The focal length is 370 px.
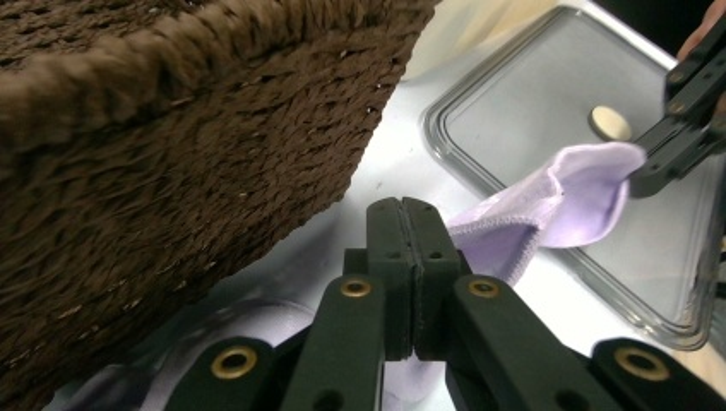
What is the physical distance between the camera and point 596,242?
22.3 centimetres

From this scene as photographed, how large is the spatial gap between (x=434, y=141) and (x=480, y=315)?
0.17 m

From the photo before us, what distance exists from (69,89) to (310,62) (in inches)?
1.75

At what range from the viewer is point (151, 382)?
0.12 meters

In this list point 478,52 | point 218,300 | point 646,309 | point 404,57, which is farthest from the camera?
point 478,52

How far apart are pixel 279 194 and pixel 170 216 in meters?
0.05

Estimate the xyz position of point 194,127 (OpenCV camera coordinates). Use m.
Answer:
(-0.031, -0.014, 0.069)

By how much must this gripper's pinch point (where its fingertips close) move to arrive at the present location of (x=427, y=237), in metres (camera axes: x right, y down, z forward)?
(0.005, 0.000, -0.031)

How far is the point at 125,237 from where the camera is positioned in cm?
8.2

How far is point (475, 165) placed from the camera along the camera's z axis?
0.23m

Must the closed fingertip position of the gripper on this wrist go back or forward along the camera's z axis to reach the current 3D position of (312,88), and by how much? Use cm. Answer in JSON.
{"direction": "back", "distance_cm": 2.6}

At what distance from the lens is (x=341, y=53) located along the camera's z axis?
8.6cm

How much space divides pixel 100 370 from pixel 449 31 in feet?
0.77

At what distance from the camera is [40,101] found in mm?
44

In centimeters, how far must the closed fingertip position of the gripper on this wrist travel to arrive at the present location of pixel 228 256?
6.4

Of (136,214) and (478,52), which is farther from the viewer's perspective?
(478,52)

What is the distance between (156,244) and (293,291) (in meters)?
0.07

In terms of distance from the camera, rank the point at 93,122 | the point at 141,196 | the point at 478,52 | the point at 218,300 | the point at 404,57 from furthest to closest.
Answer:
the point at 478,52, the point at 218,300, the point at 404,57, the point at 141,196, the point at 93,122

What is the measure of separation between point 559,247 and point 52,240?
220mm

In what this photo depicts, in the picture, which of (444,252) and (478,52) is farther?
(478,52)

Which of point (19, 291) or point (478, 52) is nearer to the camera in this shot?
point (19, 291)

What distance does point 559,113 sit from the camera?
282mm

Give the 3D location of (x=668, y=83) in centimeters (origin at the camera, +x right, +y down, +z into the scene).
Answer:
(17.7, -7.1, 21.3)

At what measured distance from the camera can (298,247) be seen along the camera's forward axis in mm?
169

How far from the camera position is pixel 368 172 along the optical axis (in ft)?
0.66

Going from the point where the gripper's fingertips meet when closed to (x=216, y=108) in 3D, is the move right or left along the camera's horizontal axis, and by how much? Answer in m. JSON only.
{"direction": "left", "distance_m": 0.037}

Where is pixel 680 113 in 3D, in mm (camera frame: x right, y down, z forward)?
(173, -50, 201)
